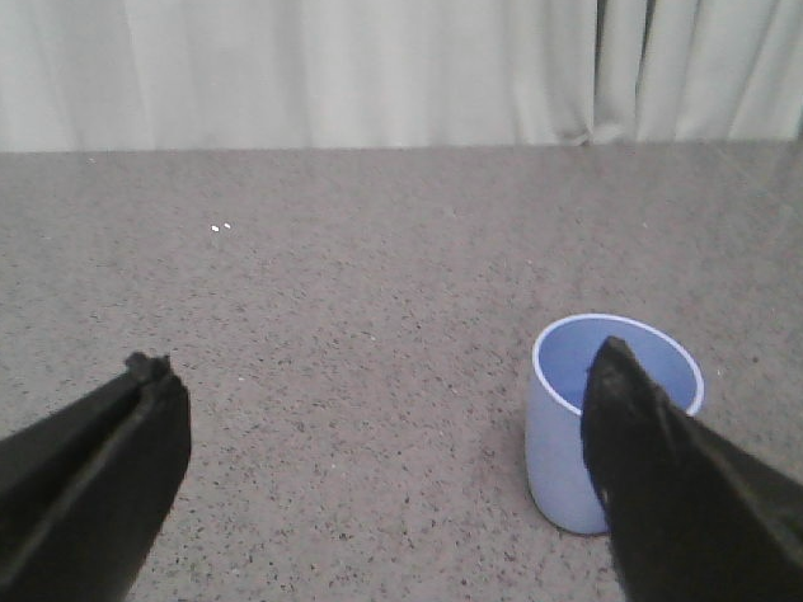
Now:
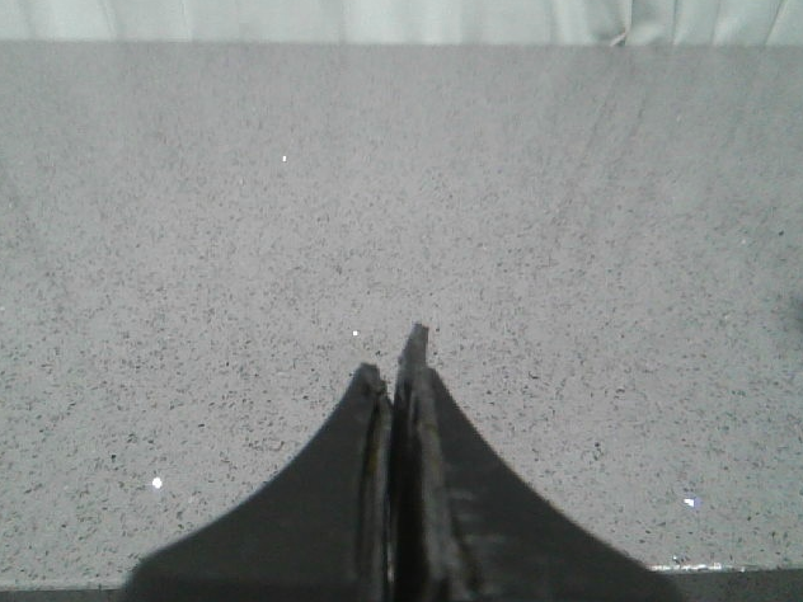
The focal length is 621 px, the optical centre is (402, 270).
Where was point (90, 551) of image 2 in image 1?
out of view
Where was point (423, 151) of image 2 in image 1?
[390, 273]
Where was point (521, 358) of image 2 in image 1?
[497, 534]
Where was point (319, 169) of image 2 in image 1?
[282, 299]
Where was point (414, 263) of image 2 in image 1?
[381, 413]
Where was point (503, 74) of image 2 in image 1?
[469, 179]
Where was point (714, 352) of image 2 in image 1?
hidden
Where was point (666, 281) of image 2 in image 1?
hidden
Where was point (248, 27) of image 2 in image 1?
[211, 135]
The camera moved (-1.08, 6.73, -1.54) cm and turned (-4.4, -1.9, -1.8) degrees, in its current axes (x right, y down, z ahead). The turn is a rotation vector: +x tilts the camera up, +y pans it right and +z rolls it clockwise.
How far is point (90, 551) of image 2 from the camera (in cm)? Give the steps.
Same point in image 1: out of view, so can't triangulate
Depth ~ 27.3 cm
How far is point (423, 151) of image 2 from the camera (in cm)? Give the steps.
Same point in image 1: (390, 273)
Lens distortion: small
Corrected for the turn = (390, 273) rotated by (4.4, 1.9, 1.8) degrees = (411, 225)
Parallax in y = 225 - 151 = 74 px
Pixels from centre = 225 - 270 = -45 px
Depth = (focal length * move down - pixels from centre * move ahead) / parallax = (621 * 6.73 - (-45) * (-1.54)) / 74 = (4179.33 - 69.3) / 74 = 4110.03 / 74 = 55.5 cm
